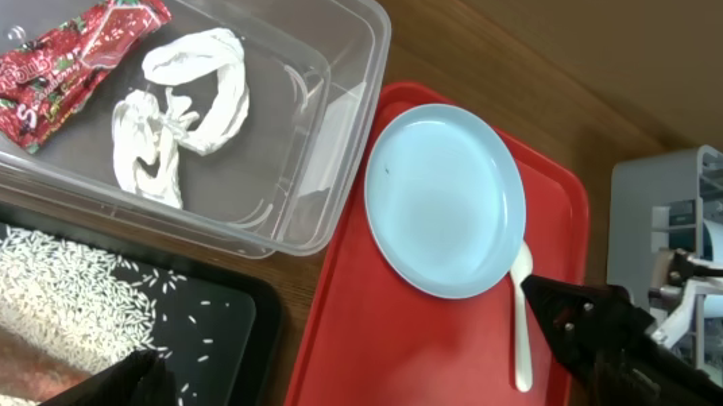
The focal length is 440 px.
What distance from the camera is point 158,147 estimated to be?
303 millimetres

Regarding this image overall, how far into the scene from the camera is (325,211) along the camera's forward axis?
0.893ft

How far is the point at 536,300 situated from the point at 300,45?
291 millimetres

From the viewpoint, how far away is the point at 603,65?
518 mm

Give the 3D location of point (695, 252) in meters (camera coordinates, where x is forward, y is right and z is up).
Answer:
(0.438, 0.350, -0.052)

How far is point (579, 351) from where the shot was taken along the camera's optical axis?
0.30 meters

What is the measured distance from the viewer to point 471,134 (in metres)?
0.45

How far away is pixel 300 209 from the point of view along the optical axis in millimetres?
331

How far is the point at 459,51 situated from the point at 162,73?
297mm

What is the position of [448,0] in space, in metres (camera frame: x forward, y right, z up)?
(0.475, 0.094, 0.218)

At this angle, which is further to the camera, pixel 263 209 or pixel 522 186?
pixel 522 186

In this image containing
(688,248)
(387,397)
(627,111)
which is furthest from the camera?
(627,111)

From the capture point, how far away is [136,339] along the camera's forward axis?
296 millimetres

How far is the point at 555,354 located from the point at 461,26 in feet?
1.14

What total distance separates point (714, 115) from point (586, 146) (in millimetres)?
181

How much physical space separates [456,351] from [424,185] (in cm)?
16.0

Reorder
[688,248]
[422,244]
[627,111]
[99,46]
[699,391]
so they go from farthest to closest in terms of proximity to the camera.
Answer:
1. [627,111]
2. [688,248]
3. [422,244]
4. [99,46]
5. [699,391]

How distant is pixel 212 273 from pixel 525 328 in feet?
1.02

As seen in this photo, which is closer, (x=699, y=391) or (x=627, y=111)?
(x=699, y=391)

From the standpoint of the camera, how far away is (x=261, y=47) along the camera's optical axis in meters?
0.37

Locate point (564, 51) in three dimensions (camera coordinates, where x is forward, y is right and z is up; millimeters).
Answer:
(516, 243, 180)

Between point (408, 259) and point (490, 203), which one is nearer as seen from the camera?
point (408, 259)

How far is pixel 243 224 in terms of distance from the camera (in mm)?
338
